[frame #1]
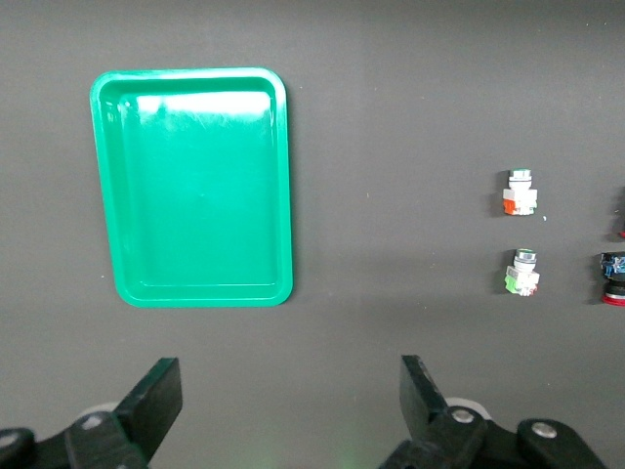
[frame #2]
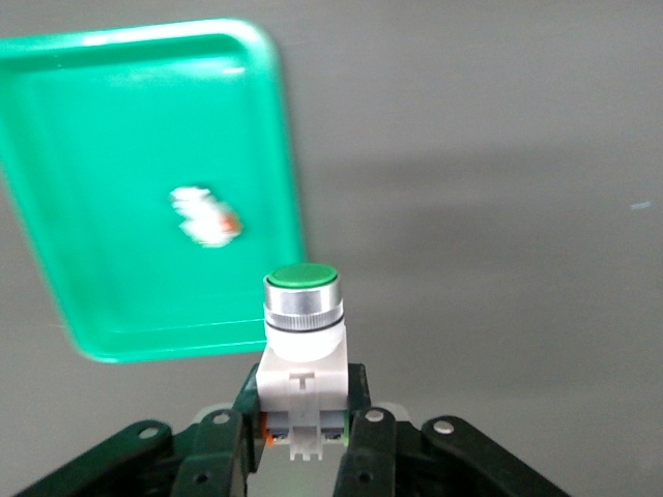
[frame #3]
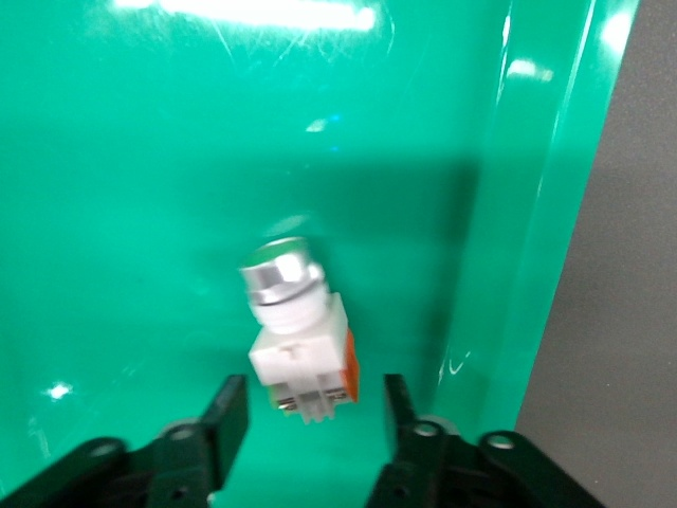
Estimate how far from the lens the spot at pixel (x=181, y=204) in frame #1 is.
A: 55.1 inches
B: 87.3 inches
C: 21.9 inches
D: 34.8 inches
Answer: C
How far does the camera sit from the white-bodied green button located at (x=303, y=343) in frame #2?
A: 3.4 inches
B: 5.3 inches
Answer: B
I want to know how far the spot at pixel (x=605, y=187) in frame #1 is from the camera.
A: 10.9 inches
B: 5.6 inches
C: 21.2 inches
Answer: C
